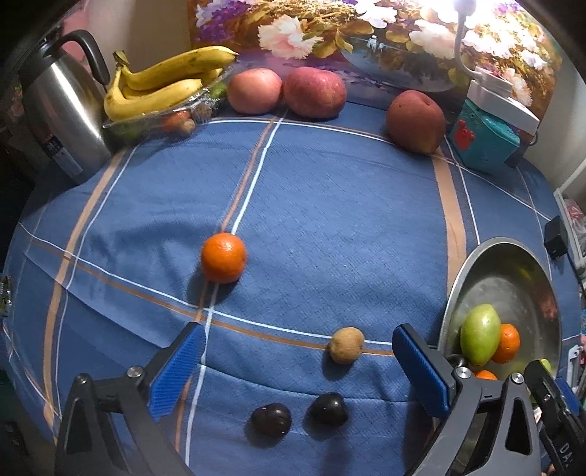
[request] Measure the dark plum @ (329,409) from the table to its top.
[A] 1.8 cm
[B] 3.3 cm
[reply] [A] 1.8 cm
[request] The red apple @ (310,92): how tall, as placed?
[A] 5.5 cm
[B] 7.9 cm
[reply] [A] 5.5 cm
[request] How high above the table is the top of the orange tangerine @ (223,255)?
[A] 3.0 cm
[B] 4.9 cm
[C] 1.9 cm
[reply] [A] 3.0 cm
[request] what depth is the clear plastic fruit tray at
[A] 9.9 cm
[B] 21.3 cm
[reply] [B] 21.3 cm
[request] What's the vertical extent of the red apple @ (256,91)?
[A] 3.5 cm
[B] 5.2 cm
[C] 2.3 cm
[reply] [B] 5.2 cm
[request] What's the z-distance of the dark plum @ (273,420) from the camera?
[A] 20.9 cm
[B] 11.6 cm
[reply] [B] 11.6 cm
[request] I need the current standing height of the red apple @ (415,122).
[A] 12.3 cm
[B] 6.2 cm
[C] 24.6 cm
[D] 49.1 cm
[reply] [B] 6.2 cm
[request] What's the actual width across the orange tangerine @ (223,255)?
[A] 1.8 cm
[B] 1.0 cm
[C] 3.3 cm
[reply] [C] 3.3 cm
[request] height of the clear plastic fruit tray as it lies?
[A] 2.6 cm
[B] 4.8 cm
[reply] [B] 4.8 cm
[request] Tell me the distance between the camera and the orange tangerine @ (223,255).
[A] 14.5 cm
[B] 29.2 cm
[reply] [A] 14.5 cm
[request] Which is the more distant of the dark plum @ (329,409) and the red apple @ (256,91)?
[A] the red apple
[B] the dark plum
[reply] [A] the red apple
